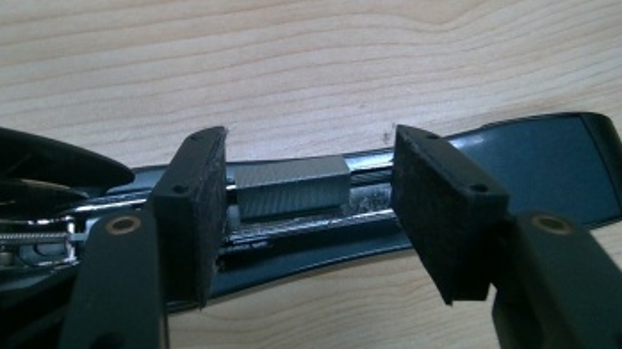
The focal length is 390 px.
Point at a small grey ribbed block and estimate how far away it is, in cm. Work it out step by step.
Pixel: (289, 187)
Edges: (290, 160), (297, 215)
Size in pixels = √((297 − 290)² + (215 − 160)²) = 55 px
Actual size ≈ 1.7 cm
Depth = focal length × actual size ÷ size in pixels = 390 × 1.7 ÷ 55 = 12.1 cm
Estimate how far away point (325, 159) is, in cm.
12.2
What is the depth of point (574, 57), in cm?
19.1
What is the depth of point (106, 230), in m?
0.067
